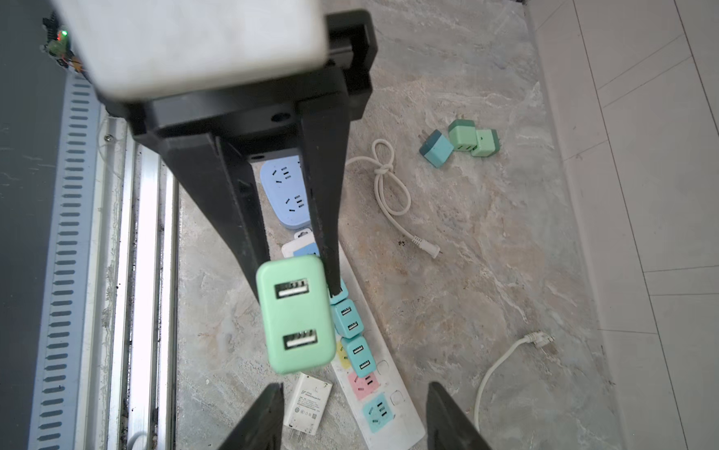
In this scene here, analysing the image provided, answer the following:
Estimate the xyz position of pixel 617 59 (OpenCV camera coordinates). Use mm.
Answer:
(459, -274, 521)

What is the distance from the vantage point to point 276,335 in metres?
0.101

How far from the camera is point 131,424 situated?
296 millimetres

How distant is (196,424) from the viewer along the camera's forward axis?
317 millimetres

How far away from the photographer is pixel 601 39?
0.545m

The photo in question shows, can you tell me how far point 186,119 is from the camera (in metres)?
0.098

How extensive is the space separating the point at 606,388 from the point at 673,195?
1.093 ft

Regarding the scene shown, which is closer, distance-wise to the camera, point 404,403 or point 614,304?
point 404,403

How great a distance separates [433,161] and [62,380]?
57.9 centimetres

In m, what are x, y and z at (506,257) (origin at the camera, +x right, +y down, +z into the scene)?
(0.269, 0.058, 0.512)

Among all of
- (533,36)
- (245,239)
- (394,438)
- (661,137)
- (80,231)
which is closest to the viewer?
(245,239)

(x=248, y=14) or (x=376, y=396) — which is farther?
(x=376, y=396)

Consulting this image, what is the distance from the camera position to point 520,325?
486 millimetres

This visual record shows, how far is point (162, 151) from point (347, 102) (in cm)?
7.4

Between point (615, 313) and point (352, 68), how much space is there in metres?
0.655

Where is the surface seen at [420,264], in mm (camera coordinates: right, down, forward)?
(100, 64, 457)

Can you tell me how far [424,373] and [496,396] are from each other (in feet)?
0.439

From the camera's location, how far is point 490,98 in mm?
603

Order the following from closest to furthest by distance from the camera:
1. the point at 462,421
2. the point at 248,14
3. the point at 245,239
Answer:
the point at 248,14, the point at 462,421, the point at 245,239

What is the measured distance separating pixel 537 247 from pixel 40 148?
0.783 metres

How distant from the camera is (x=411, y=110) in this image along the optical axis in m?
0.533

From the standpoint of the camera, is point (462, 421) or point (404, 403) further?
point (404, 403)

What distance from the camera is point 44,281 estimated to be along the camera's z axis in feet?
0.993
